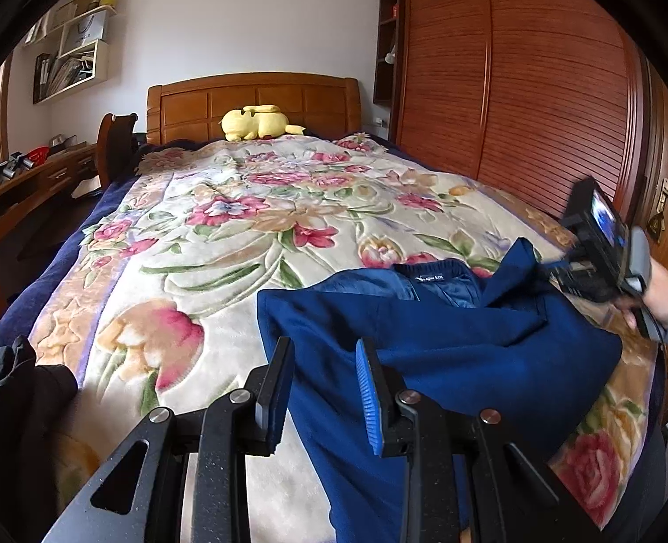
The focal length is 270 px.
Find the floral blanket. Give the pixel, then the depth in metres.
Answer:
(245, 230), 0.512 metres

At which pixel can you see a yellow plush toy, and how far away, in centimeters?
[258,122], 129.0 centimeters

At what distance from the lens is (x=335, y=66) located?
1.544m

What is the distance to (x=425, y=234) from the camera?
553mm

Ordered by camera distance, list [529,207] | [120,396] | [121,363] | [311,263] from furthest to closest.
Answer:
[529,207]
[311,263]
[121,363]
[120,396]

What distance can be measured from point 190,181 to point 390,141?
1252 millimetres

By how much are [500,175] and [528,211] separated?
378 mm

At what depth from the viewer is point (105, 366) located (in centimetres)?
21.3

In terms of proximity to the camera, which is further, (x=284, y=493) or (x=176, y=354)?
(x=176, y=354)

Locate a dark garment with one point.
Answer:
(20, 393)

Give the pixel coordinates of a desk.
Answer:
(33, 177)

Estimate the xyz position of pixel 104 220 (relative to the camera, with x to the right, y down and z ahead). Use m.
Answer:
(-0.647, -0.152, 0.554)

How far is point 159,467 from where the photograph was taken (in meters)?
0.043

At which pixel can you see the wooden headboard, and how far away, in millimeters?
(253, 98), 1414 millimeters

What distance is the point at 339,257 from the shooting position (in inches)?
17.89

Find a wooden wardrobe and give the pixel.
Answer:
(522,94)

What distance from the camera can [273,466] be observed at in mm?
169

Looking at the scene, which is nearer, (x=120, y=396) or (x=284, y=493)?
(x=284, y=493)

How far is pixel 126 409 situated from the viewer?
180mm

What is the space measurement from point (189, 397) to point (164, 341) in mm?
89

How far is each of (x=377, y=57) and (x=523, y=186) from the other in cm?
155.4

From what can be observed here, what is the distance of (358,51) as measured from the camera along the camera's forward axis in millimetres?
1520

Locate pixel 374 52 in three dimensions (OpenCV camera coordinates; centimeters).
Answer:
(32.1, -167.8, 156.0)
